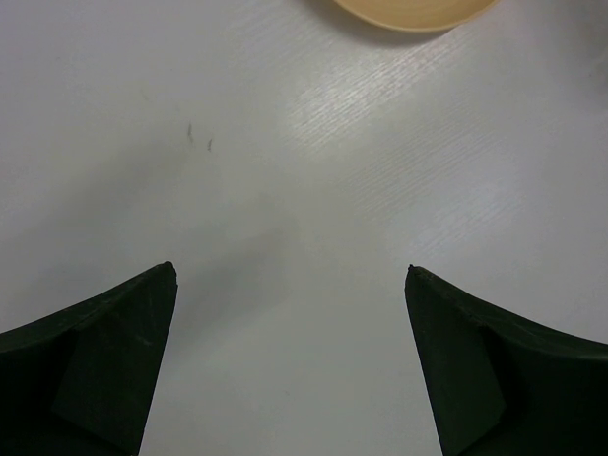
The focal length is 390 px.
the depth at the point at (64, 165) (m)? Answer in JSON.
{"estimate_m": 0.278}

What is the distance between the camera and the point at (185, 434) (m)? Answer in JSON.
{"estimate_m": 0.337}

How far back from the lens is the point at (33, 65) (m)? Answer in JSON.
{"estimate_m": 0.262}

Range to the point at (334, 240) (m)? Answer in JSON.
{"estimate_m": 0.316}

Straight-line distance, the point at (185, 434) to the point at (304, 220) (m)? Answer in JSON.
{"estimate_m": 0.216}

Is distance camera to the point at (304, 220) smaller than 0.7 m? Answer in JSON.
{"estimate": true}

Distance of the point at (403, 7) from the lens (m)? Answer in JSON.
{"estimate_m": 0.278}

